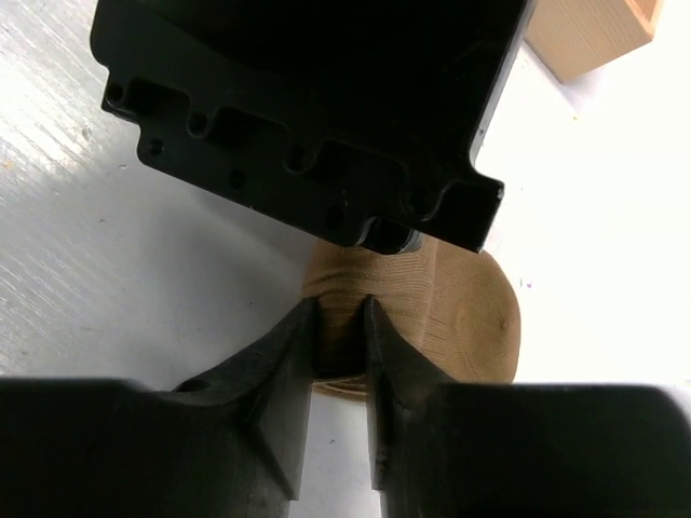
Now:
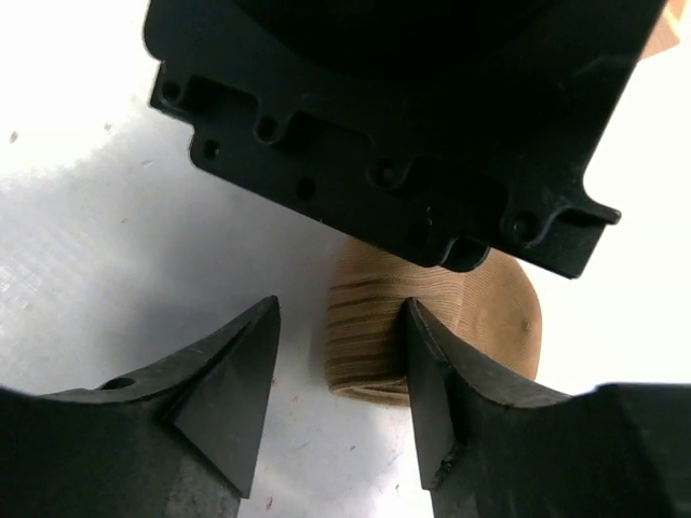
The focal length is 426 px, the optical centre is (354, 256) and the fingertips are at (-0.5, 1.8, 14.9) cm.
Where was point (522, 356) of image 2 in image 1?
[499, 355]
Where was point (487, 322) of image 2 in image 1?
[466, 321]
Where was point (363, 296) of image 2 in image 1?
[325, 290]
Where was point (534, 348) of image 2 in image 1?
[512, 346]
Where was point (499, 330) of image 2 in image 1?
[478, 329]
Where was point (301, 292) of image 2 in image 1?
[285, 290]
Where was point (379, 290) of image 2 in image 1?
[340, 284]
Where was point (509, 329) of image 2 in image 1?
[487, 328]
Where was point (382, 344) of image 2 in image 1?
[346, 340]
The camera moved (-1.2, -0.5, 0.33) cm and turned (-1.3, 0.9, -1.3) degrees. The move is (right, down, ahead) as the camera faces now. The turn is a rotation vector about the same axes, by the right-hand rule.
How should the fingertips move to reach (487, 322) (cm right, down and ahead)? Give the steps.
Same point in image 1: (466, 321)
Lens distortion: small
With the camera's turn undone = (466, 321) rotated by (1.3, -0.9, 1.3) degrees = (457, 313)
Shift in x = 457 − 487 = -30 px
Pixels from centre = 457 − 354 = 103 px
Depth = (focal length × move right − pixels from centre × move ahead) / shift = (426 × (-1.2) − 103 × 0.33) / (-30) = (-511.2 − 33.99) / (-30) = -545.19 / (-30) = 18.2 cm
Right of the camera = (x − centre x) × depth / focal length = (487 − 354) × 18.2 / 426 = 5.7 cm
Down from the camera = (y − centre y) × depth / focal length = (322 − 256) × 18.2 / 426 = 2.8 cm
From the fingertips = (right, down, depth) − fingertips = (5.7, 2.8, 18.2) − (-0.5, 1.8, 14.9) = (6.2, 1.0, 3.3) cm
If I closed now, would that point be between the fingertips? no
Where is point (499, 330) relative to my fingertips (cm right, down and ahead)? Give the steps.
Same point in image 1: (478, 329)
Lens distortion: small
With the camera's turn undone = (478, 329) rotated by (1.3, -0.9, 1.3) degrees = (469, 321)
Shift in x = 469 − 499 = -30 px
Pixels from centre = 469 − 354 = 115 px
Depth = (focal length × move right − pixels from centre × move ahead) / shift = (426 × (-1.2) − 115 × 0.33) / (-30) = (-511.2 − 37.95) / (-30) = -549.15 / (-30) = 18.3 cm
Right of the camera = (x − centre x) × depth / focal length = (499 − 354) × 18.3 / 426 = 6.2 cm
Down from the camera = (y − centre y) × depth / focal length = (330 − 256) × 18.3 / 426 = 3.2 cm
From the fingertips = (right, down, depth) − fingertips = (6.2, 3.2, 18.3) − (-0.5, 1.8, 14.9) = (6.7, 1.4, 3.4) cm
If I closed now, would that point be between the fingertips? no
